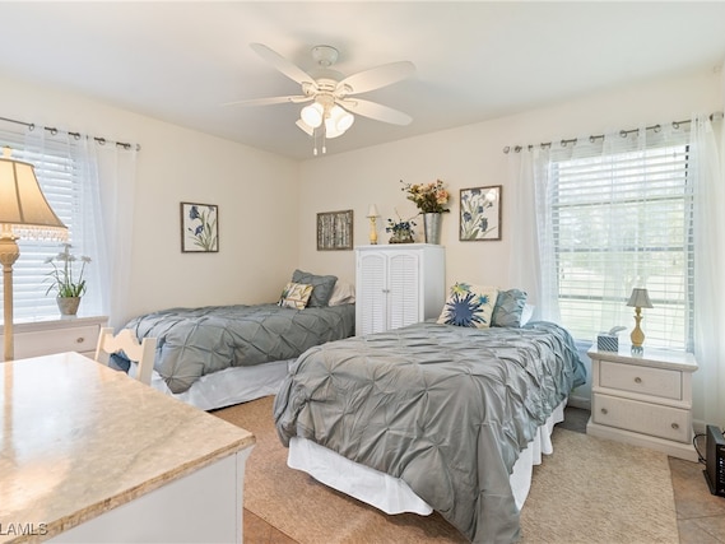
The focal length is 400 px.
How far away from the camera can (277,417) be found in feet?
7.34

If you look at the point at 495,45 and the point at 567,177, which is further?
the point at 567,177

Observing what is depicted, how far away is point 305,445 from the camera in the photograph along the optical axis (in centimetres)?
215

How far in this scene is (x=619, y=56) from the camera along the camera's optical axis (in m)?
2.58

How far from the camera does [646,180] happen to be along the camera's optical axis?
2951 mm

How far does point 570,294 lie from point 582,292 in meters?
0.10

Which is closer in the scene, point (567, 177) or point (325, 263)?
point (567, 177)

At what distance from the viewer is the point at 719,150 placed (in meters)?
2.72

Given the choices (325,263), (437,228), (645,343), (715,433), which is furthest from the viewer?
(325,263)

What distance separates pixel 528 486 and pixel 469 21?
2.53 m

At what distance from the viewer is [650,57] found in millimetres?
2597

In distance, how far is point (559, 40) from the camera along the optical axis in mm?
2392

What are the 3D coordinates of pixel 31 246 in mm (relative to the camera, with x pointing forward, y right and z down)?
(3127, -2584, -199)

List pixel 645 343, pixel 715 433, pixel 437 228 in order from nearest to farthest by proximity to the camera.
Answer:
pixel 715 433 → pixel 645 343 → pixel 437 228

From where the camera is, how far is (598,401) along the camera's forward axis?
109 inches

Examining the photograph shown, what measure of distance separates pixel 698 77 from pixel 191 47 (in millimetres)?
3499

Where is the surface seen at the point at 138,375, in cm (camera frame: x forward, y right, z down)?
(133, -75, 34)

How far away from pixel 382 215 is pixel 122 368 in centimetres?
291

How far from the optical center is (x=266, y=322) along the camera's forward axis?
3520mm

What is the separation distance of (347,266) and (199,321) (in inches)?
80.8

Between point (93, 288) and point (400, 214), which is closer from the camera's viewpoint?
point (93, 288)

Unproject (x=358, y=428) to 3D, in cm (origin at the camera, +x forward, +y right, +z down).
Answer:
(191, -2, 75)

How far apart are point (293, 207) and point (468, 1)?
3.58 meters
